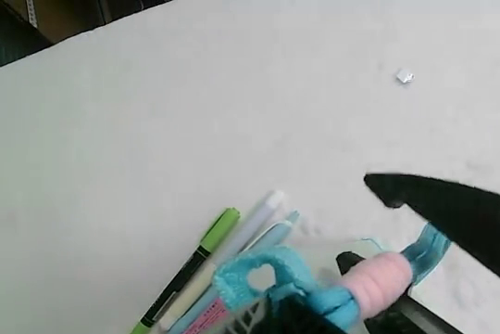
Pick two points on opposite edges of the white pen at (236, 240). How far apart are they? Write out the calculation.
Physical span ≈ 14.3 cm
Edges: (160, 327), (280, 191)
Span in pixels = √((280 − 160)² + (327 − 191)²) = 181 px
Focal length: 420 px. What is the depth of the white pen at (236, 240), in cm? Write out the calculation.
Depth = focal length × physical span / span in pixels = 420 × 14.3 / 181 = 33.2 cm
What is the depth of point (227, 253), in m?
0.335
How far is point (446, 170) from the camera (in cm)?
33.4
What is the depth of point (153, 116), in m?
0.385
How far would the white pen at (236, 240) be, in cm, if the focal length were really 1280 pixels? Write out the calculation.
Depth = focal length × physical span / span in pixels = 1280 × 14.3 / 181 = 101.1 cm
